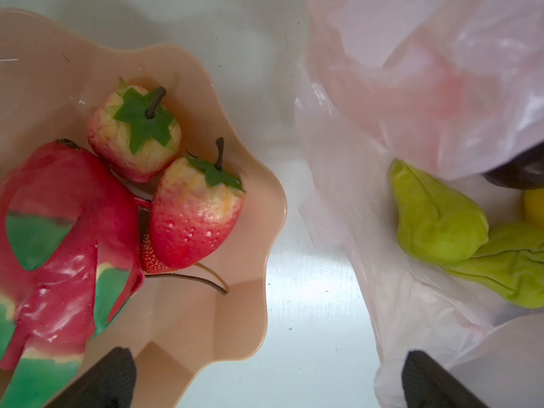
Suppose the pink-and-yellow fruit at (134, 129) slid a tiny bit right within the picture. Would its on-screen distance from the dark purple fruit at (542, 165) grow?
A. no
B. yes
A.
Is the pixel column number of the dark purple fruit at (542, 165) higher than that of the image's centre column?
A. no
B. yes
B.
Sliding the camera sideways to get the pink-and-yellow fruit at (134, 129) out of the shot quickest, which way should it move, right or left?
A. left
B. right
B.
